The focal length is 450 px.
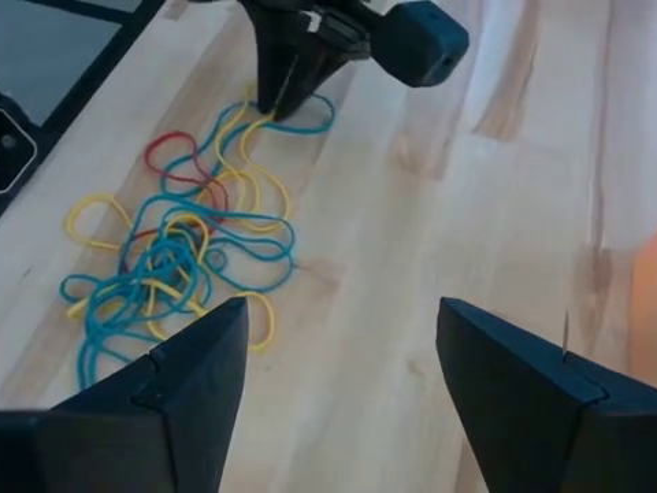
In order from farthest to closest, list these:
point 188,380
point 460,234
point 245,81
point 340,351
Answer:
point 245,81 > point 460,234 > point 340,351 > point 188,380

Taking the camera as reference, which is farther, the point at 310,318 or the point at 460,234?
the point at 460,234

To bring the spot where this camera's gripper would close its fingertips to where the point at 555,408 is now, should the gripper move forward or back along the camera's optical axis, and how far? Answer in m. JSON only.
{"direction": "back", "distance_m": 0.042}

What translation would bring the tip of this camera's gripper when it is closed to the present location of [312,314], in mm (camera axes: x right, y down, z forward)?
(-15, 22, 154)

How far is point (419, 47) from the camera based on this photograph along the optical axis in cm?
23.8

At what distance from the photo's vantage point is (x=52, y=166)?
30.7 centimetres

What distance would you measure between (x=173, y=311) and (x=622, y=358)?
256 mm

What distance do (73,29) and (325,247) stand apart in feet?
5.747

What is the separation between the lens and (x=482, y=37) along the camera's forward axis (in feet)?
1.228

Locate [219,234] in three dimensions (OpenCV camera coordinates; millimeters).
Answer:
(-70, -8, 285)

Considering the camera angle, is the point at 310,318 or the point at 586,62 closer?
the point at 310,318

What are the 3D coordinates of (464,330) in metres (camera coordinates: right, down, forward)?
(0.028, 0.017, 0.093)

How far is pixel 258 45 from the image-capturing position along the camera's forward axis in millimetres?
294

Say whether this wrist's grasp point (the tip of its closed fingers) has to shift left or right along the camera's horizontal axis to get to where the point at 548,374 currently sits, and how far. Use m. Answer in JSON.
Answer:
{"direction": "right", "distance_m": 0.029}

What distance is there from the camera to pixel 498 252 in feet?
0.934

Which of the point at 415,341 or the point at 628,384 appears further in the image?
the point at 415,341

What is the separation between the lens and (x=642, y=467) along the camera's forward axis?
2.10 inches

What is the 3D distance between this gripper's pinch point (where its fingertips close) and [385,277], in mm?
168

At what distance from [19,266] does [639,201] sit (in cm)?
40.6

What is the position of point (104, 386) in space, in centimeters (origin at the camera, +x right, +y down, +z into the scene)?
(-3.2, 2.0, 6.2)

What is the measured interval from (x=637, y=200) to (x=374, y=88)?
7.78 inches

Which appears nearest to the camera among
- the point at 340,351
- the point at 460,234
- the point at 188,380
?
the point at 188,380

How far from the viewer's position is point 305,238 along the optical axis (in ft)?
0.938

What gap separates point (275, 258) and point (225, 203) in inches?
2.11

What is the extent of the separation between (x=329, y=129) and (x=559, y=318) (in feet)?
0.639

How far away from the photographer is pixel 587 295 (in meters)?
0.273

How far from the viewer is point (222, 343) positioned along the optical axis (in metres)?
0.081
